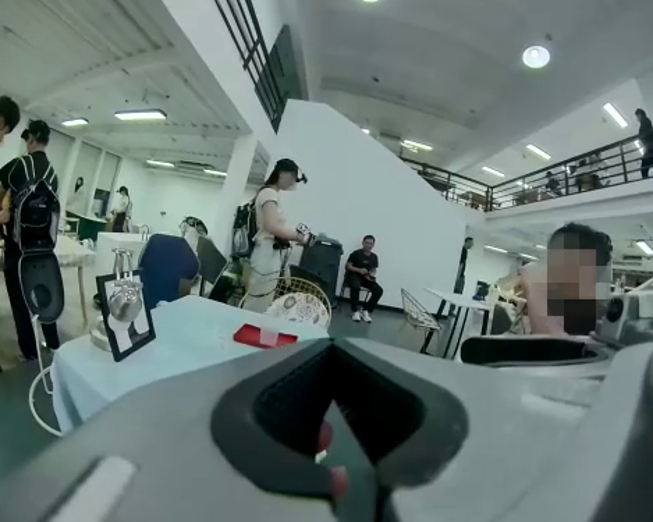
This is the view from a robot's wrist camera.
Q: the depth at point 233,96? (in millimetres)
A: Roughly 1790 millimetres
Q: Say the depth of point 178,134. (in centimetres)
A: Roughly 301.6 centimetres
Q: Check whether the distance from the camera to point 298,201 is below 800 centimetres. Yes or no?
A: Yes
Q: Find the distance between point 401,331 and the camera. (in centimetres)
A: Roughly 283.4 centimetres
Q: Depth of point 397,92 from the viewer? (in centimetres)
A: Roughly 438.5 centimetres
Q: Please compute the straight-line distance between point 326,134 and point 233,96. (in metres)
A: Roughly 1.926 metres
